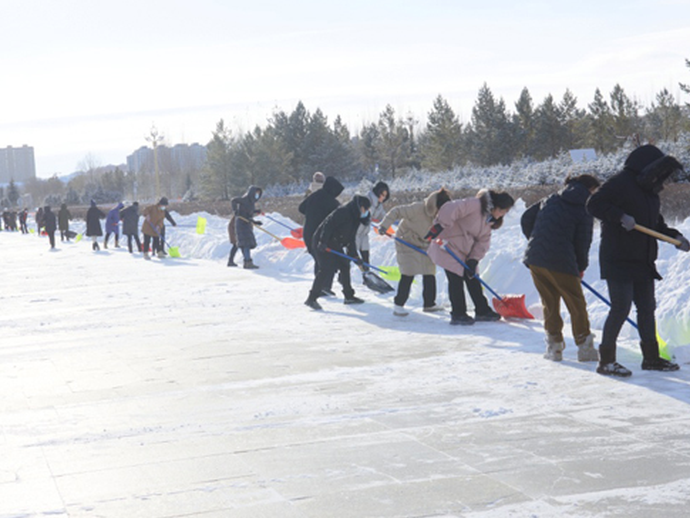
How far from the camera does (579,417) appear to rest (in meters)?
5.99

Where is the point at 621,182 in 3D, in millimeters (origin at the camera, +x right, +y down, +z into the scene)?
(1958, -543, 7130)

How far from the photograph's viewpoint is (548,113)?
8025 cm

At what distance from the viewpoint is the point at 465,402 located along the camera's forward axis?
650 centimetres

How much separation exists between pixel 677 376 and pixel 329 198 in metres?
7.25

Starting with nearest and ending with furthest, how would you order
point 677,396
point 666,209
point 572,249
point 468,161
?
point 677,396 < point 572,249 < point 666,209 < point 468,161

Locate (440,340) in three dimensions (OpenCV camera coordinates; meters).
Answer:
(0.87, 0.75, 9.14)

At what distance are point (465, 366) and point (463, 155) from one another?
2898 inches

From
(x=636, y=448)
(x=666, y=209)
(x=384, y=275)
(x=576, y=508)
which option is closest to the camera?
(x=576, y=508)

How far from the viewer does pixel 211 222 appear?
3428 cm

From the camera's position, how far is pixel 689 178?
42.8 metres

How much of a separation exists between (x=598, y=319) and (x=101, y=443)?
5126 mm

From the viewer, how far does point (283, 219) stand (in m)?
29.7

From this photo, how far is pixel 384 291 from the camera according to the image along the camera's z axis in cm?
1340

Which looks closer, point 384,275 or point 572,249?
point 572,249

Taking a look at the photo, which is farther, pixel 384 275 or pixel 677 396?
pixel 384 275

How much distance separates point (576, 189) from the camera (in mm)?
7997

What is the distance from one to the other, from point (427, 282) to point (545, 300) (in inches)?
125

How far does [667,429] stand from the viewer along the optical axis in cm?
563

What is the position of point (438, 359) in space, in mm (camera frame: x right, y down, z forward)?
(764, 817, 8161)

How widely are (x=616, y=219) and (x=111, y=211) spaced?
81.9 ft

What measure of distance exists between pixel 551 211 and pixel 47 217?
27.9m

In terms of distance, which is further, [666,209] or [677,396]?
[666,209]
